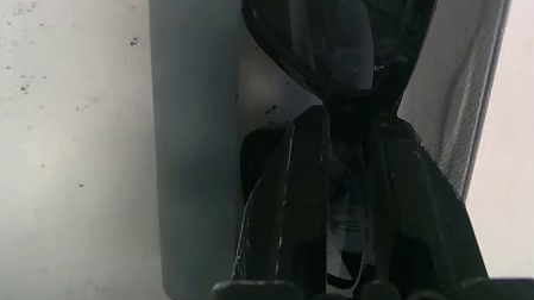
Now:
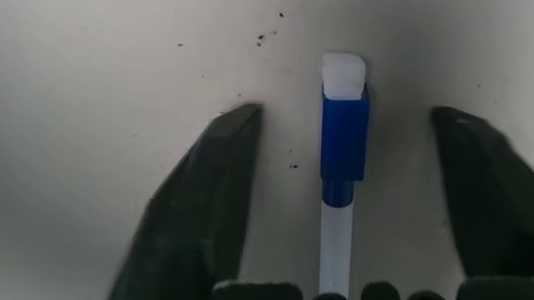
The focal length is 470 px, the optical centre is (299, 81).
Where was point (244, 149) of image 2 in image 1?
on the gripper
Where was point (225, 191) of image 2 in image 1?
on the gripper
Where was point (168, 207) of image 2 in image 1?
on the gripper
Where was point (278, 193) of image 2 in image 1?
out of view
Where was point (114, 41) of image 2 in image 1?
out of view
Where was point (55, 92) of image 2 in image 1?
out of view
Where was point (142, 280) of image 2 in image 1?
on the gripper
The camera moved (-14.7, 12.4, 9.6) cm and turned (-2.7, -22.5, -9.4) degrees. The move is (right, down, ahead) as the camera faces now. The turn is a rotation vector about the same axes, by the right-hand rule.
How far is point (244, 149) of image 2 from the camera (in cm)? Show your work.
Match in image 1: it moves with the camera, so can't triangulate
Depth: about 10.3 cm
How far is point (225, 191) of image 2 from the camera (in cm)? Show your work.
Match in image 1: it moves with the camera, so can't triangulate
Depth: about 8.5 cm
